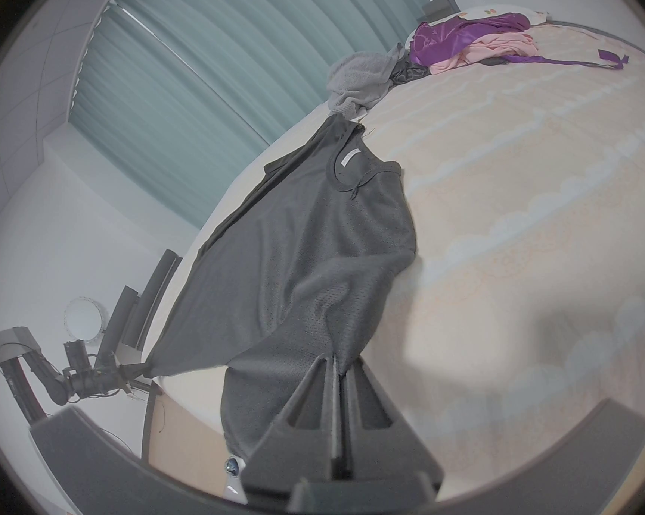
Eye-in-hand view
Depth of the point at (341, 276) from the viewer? 5 in
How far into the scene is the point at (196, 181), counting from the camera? 72 in
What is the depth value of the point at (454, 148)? 5 in
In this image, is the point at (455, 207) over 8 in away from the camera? no
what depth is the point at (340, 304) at 4 in
